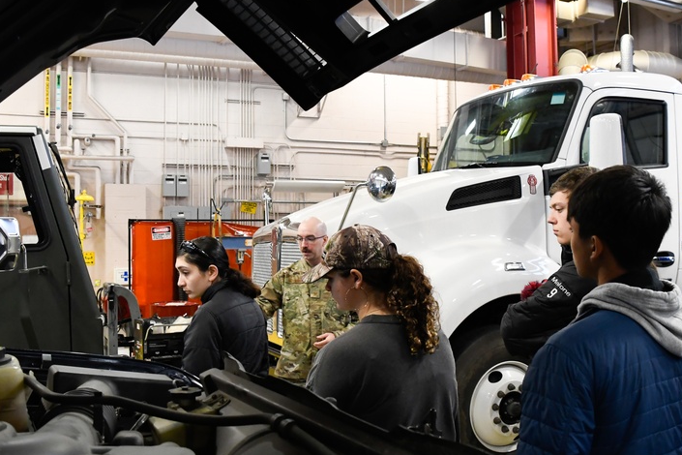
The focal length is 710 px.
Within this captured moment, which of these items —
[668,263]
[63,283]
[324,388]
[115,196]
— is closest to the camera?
[324,388]

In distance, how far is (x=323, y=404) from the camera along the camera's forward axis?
172cm

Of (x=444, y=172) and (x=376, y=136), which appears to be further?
(x=376, y=136)

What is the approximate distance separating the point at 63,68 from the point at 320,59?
38.6ft

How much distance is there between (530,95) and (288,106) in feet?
29.3

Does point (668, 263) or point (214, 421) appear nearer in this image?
point (214, 421)

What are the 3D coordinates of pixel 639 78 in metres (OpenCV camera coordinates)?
(2.40, -1.20, 5.58)

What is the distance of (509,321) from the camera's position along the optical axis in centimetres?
342

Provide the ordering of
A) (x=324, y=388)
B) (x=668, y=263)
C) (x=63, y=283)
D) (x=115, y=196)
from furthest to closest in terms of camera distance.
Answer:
(x=115, y=196)
(x=668, y=263)
(x=63, y=283)
(x=324, y=388)

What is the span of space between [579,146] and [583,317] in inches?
149

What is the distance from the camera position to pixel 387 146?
47.3ft

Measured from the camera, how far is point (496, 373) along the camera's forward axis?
4640 mm

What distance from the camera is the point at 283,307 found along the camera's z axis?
483 centimetres

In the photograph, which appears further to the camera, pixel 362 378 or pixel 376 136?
pixel 376 136

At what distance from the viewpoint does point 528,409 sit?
1.74 m

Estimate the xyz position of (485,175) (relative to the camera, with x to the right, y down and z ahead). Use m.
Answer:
(1.07, -0.38, 5.20)

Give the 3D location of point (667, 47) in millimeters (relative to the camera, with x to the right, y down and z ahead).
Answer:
(6525, -3596, 13864)

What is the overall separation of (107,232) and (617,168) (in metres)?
12.0

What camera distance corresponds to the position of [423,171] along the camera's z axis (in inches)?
293

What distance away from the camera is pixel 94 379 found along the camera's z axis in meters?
2.17

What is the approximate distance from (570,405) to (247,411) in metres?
0.81

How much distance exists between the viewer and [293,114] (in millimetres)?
14105

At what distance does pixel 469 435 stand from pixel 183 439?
304cm
